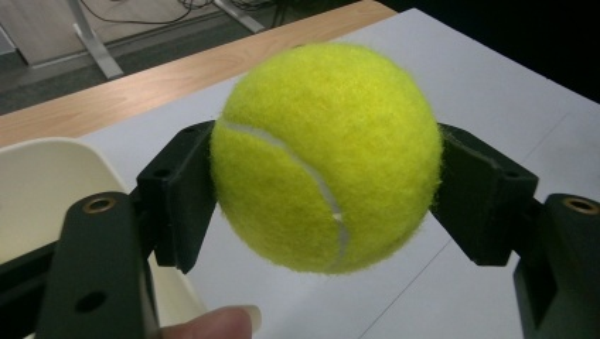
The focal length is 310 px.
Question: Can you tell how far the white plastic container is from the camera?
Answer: 191 millimeters

